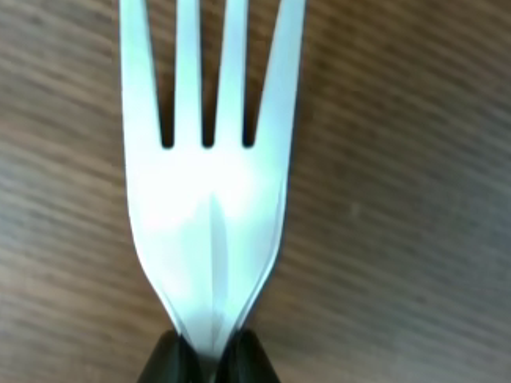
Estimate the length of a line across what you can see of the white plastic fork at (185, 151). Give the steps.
True size: about 2.8 cm
Opposite edges: (124, 151), (290, 151)
Size in pixels = 290 - 124 = 166 px
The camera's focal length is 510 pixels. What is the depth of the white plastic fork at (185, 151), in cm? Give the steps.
Depth = focal length * true size / size in pixels = 510 * 2.8 / 166 = 8.6 cm
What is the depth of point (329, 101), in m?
0.085
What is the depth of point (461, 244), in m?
0.095
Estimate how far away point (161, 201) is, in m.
0.088
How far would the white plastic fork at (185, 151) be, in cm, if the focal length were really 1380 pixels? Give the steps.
Depth = focal length * true size / size in pixels = 1380 * 2.8 / 166 = 23.3 cm
